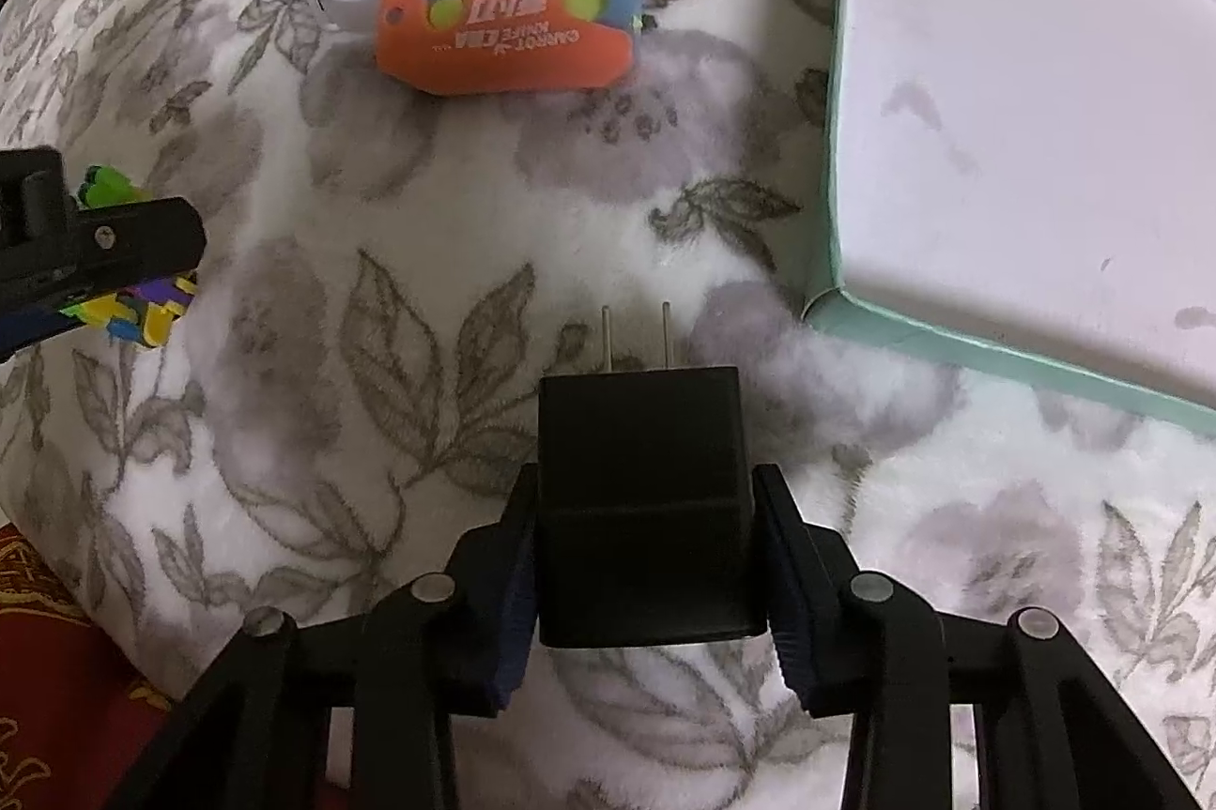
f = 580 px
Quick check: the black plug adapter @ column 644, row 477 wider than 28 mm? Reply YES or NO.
YES
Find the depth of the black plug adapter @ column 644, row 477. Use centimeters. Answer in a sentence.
The estimated depth of the black plug adapter @ column 644, row 477 from the camera is 10.0 cm.
